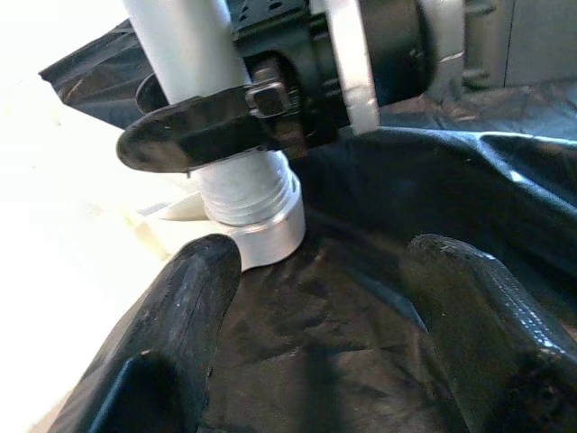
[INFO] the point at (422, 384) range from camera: 5.9 inches
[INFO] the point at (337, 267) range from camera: 7.9 inches
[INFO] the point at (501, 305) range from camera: 2.5 inches
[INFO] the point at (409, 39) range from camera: 4.4 inches
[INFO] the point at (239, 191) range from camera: 7.0 inches
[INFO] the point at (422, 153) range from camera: 8.9 inches
